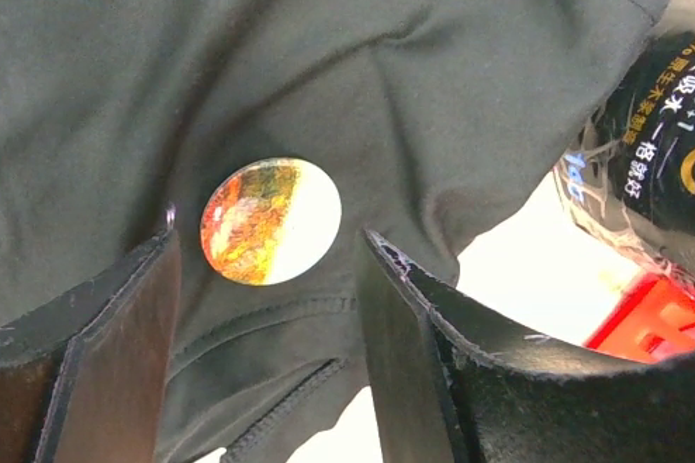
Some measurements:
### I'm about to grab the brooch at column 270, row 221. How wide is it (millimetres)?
Probably around 44 millimetres.

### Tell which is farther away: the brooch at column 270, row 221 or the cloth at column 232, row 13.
The brooch sits farther back.

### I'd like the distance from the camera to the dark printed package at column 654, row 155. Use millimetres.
About 158 millimetres.

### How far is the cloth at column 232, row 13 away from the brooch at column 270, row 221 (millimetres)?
The distance is about 61 millimetres.

